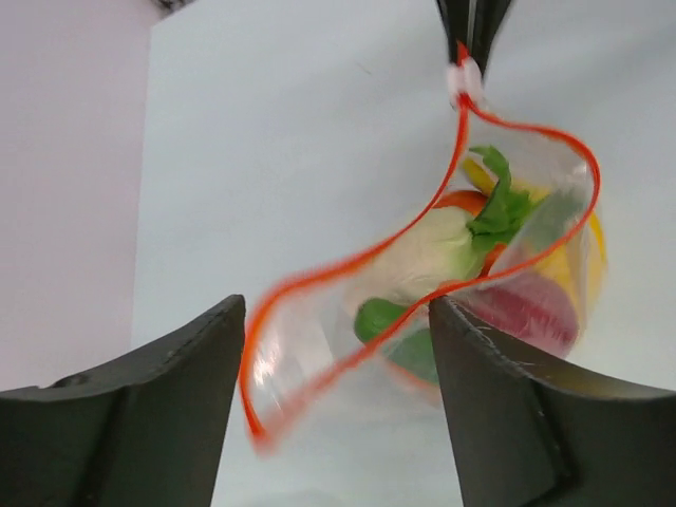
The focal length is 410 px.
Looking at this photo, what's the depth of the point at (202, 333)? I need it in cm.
approx. 10 centimetres
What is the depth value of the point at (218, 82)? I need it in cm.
approx. 60 centimetres
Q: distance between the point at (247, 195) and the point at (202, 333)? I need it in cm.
approx. 44 centimetres
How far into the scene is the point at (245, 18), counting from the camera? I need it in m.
approx. 0.60 metres
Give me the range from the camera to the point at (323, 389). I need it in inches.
approx. 16 inches
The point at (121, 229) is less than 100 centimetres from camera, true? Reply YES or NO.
YES
